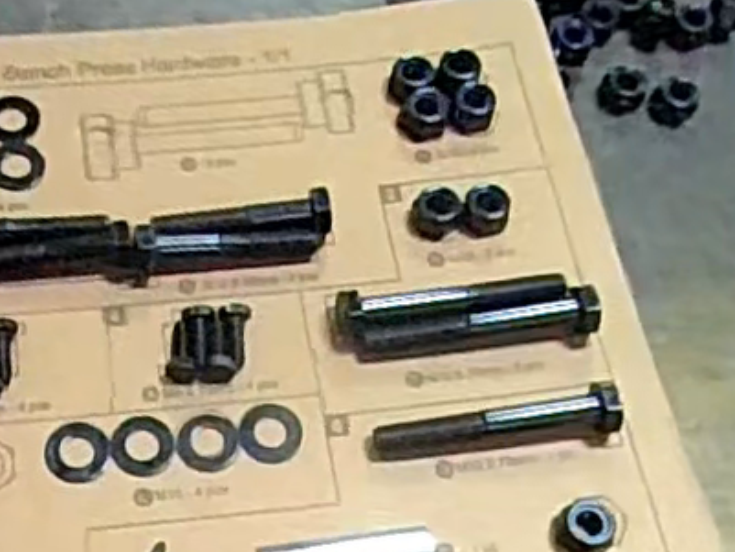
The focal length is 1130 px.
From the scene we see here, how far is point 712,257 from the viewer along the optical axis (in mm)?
427

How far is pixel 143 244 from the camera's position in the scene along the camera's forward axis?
0.37 metres

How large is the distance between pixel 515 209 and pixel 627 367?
68 millimetres

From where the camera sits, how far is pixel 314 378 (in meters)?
0.36

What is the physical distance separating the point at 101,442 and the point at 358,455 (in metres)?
0.08

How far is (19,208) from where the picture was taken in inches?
14.89

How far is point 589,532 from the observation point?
34.1 centimetres

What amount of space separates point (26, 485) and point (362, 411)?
0.11 m

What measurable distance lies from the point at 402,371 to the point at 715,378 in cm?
11.1

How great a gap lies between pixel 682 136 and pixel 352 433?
0.19 m

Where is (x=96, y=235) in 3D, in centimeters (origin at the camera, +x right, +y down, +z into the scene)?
(-8.8, -1.3, 36.7)

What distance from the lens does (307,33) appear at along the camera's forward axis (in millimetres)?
438

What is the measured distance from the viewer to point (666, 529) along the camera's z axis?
1.143 ft

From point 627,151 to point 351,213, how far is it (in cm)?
11.7

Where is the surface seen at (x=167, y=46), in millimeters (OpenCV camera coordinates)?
(-75, -85, 430)

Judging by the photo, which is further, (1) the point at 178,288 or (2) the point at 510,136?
(2) the point at 510,136

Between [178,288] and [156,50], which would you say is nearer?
[178,288]

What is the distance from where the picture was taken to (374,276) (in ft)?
1.27

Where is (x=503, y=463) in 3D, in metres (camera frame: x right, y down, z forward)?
(0.042, 0.058, 0.356)

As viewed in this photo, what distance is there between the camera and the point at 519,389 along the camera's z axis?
37.1cm
